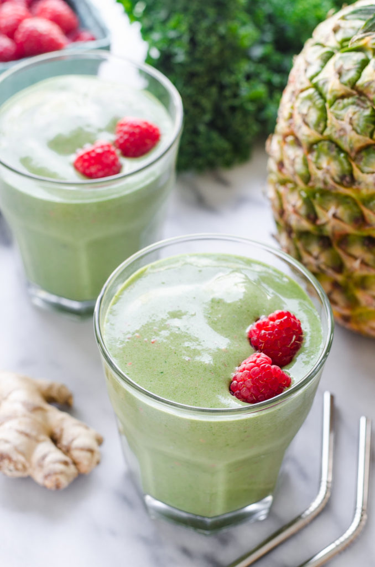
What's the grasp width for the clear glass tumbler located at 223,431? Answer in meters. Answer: 0.077 meters
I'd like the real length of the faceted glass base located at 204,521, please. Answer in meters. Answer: 0.050 meters
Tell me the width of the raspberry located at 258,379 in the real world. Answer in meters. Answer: 0.021 meters
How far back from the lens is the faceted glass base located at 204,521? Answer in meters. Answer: 0.445 meters
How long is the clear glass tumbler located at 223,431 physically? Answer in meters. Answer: 0.117 meters
